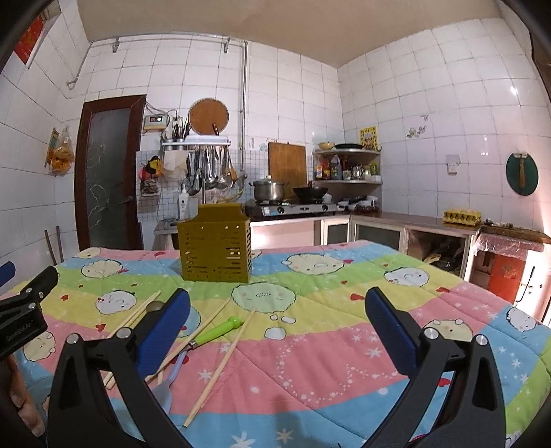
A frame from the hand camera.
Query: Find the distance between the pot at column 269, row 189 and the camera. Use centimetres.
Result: Roughly 160.1 centimetres.
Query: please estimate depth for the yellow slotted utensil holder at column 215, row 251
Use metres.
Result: Roughly 0.429 metres.
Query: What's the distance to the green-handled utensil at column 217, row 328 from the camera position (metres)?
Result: Roughly 0.256 metres.
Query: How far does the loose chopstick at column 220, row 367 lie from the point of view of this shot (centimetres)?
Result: Roughly 19.1 centimetres.
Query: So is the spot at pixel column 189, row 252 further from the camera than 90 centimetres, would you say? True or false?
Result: False.
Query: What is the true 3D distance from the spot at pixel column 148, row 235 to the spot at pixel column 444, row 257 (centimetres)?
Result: Roughly 232.1 centimetres.
